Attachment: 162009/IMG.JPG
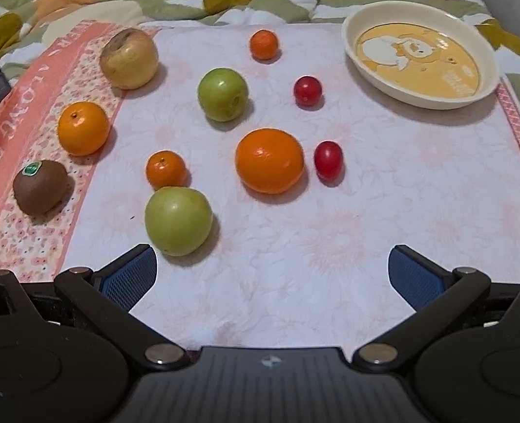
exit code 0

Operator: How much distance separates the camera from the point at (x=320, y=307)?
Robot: In camera coordinates, the point at (x=320, y=307) has a depth of 10.6 inches.
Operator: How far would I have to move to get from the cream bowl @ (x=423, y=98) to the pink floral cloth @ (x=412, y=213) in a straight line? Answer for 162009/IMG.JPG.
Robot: As the crow flies, the cream bowl @ (x=423, y=98) to the pink floral cloth @ (x=412, y=213) is 4.5 inches.
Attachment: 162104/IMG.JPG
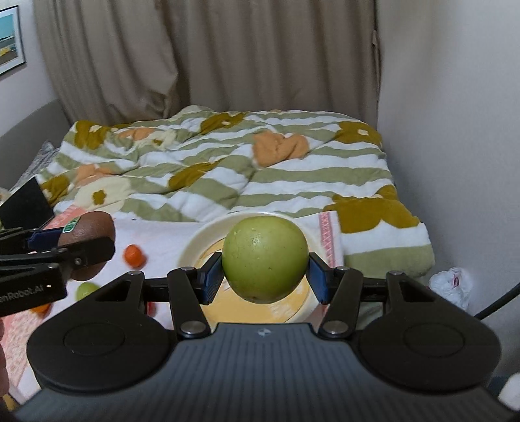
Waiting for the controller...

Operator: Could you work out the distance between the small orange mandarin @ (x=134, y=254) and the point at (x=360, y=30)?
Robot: The real-world distance between the small orange mandarin @ (x=134, y=254) and the point at (x=360, y=30) is approximately 53.5 inches.
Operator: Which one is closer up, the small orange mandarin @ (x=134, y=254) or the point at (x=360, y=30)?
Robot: Weighing the small orange mandarin @ (x=134, y=254) against the point at (x=360, y=30) for camera distance, the nearer is the small orange mandarin @ (x=134, y=254).
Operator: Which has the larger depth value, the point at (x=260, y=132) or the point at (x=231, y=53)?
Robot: Comparing the point at (x=231, y=53) and the point at (x=260, y=132), the more distant object is the point at (x=231, y=53).
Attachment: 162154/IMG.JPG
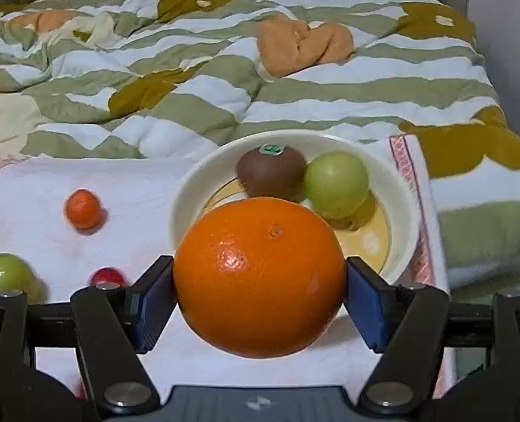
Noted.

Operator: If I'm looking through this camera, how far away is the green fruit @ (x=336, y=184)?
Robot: The green fruit @ (x=336, y=184) appears at a camera distance of 13.7 inches.
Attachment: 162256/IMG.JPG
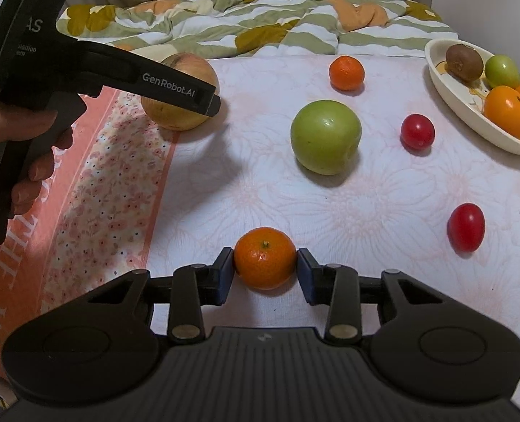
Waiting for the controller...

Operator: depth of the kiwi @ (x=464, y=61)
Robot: Seen from the camera, the kiwi @ (x=464, y=61) lies at a depth of 8.2 inches.
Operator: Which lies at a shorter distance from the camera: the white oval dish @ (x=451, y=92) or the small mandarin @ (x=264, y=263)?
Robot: Looking at the white oval dish @ (x=451, y=92) and the small mandarin @ (x=264, y=263), the camera sits closer to the small mandarin.
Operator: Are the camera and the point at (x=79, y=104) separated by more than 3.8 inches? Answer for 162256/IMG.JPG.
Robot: yep
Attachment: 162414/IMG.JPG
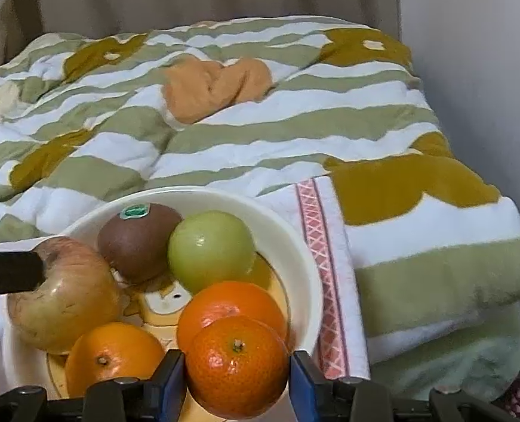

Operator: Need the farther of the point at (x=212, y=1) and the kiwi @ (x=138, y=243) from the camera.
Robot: Of the point at (x=212, y=1) and the kiwi @ (x=138, y=243), the more distant from the viewpoint is the point at (x=212, y=1).
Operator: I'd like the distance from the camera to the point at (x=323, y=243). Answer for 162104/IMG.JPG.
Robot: The depth of the point at (x=323, y=243) is 13.8 inches.
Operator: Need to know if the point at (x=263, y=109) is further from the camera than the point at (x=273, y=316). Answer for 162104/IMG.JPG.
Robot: yep
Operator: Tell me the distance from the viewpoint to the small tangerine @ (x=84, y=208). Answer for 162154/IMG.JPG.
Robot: The estimated depth of the small tangerine @ (x=84, y=208) from the camera is 15.0 inches.
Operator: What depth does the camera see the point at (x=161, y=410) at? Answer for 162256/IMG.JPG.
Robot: The distance between the lens and the point at (x=161, y=410) is 1.4 inches.
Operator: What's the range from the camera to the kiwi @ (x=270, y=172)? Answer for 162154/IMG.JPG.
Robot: The camera is separated from the kiwi @ (x=270, y=172) by 14.6 inches.
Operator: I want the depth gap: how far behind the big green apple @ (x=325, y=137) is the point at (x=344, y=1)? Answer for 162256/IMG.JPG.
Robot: The additional distance from the camera to the point at (x=344, y=1), beyond the big green apple @ (x=325, y=137), is 19.3 inches.
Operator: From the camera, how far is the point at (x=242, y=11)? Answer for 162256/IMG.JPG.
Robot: From where the picture was taken, the point at (x=242, y=11) is about 28.8 inches away.
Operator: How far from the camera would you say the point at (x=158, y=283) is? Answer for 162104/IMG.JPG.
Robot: Relative to the camera, the point at (x=158, y=283) sits at a depth of 3.6 inches.
